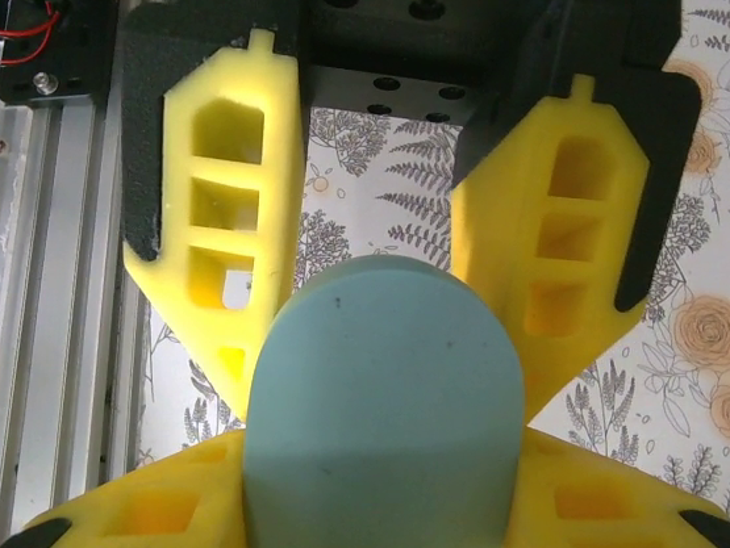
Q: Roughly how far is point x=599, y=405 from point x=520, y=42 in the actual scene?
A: Around 227mm
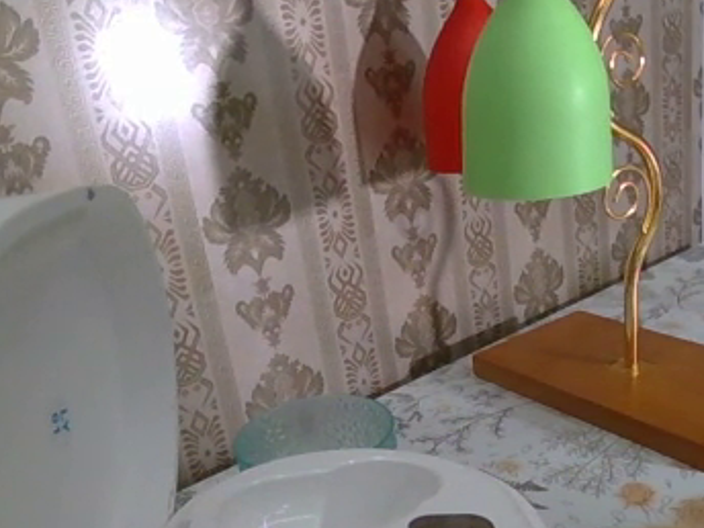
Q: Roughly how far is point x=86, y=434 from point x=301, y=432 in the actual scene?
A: Around 295mm
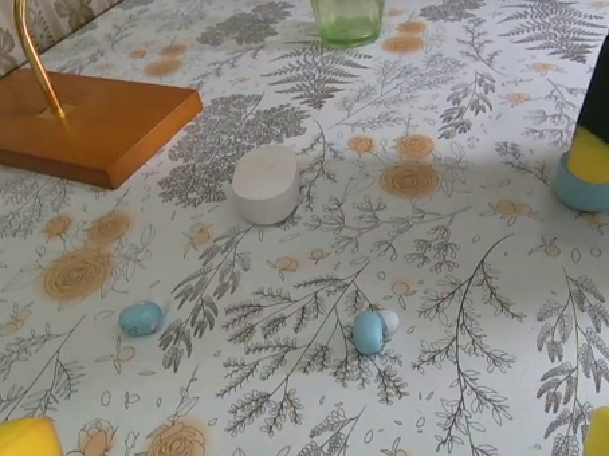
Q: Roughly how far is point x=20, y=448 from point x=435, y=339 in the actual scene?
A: Around 207mm
